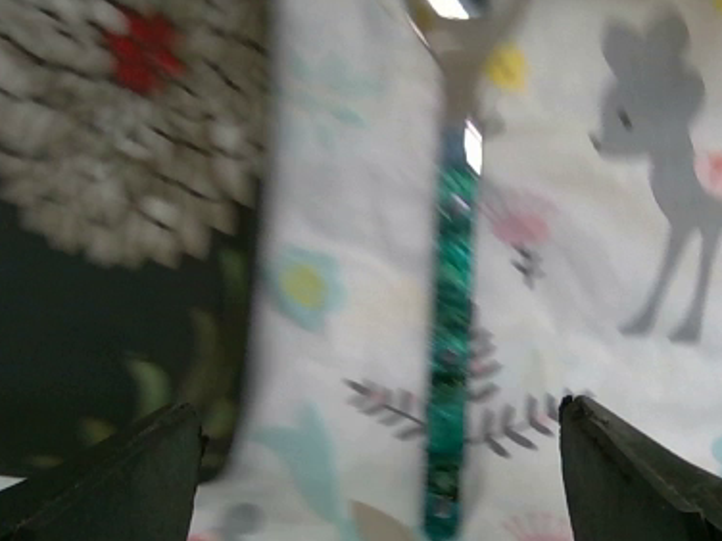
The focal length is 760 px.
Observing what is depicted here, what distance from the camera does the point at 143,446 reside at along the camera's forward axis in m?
0.12

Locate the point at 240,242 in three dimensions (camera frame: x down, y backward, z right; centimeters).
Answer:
(-0.8, -23.6, -3.6)

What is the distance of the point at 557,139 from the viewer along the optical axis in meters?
0.23

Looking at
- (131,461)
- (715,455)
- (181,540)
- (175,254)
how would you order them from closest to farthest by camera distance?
1. (131,461)
2. (181,540)
3. (715,455)
4. (175,254)

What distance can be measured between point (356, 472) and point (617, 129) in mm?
134

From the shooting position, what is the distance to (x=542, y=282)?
0.23 meters

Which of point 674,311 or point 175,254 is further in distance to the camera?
point 175,254

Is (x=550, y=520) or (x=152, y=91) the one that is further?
(x=152, y=91)

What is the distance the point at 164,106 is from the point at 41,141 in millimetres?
46

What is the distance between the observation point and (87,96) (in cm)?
26.3

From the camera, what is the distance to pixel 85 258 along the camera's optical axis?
25.9 cm

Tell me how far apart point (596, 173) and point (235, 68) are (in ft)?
0.38

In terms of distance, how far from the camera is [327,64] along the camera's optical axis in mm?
249

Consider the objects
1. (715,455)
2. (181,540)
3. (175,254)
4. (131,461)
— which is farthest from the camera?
(175,254)

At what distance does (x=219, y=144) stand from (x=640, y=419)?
0.15 metres

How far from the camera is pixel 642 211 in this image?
0.738ft

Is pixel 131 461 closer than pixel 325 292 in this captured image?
Yes

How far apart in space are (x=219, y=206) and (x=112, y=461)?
0.14 metres

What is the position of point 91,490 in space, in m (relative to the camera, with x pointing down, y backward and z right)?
(0.028, -0.098, -0.035)

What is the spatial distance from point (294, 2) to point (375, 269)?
0.09 m

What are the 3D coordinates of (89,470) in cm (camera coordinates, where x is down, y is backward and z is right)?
(2.8, -10.5, -3.7)

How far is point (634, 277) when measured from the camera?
22.4 centimetres

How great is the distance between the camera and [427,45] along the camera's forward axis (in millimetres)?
243
